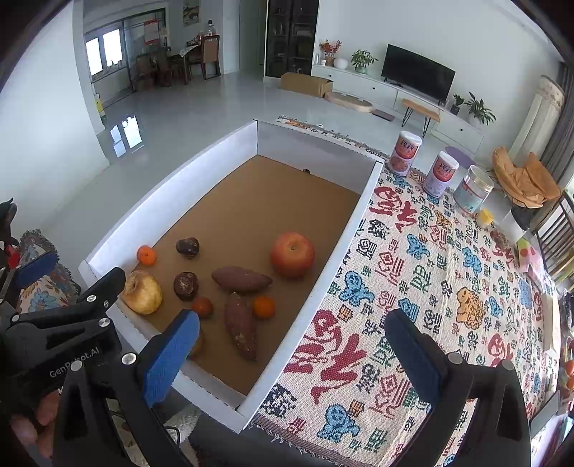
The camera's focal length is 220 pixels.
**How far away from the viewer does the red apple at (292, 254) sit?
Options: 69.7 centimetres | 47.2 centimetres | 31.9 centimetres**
31.9 centimetres

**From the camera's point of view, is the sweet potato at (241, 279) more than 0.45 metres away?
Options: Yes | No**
No

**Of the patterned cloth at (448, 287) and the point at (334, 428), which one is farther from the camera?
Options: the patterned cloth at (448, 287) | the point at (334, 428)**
the patterned cloth at (448, 287)

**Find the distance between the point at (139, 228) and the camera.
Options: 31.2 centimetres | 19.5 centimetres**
31.2 centimetres

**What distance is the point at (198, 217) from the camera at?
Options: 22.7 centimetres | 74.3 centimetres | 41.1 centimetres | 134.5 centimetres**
41.1 centimetres

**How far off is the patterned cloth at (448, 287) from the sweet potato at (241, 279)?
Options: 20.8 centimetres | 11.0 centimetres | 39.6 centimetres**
39.6 centimetres

